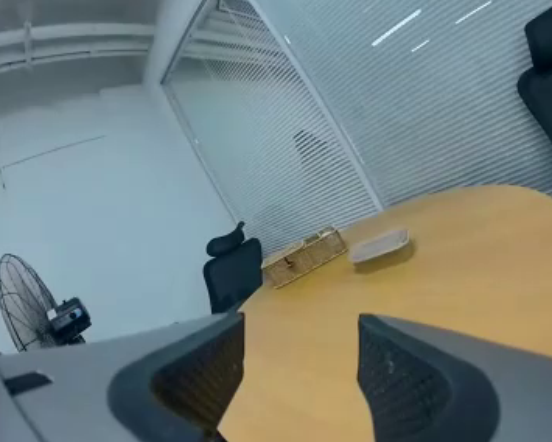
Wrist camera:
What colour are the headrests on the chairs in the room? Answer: The chair headrests are black.
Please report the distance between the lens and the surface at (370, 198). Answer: Approx. 1.1 m.
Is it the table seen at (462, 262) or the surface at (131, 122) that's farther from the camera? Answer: The surface at (131, 122).
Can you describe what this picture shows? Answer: A tilted view of a room shows two gripper fingers in front of a light wooden table holding a woven basket and a shallow tray-like item, with office chairs, a fan, a pale wall and windows with blinds around it.
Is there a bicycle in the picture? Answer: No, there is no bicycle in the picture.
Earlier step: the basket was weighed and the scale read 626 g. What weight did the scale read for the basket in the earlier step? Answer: 626 g
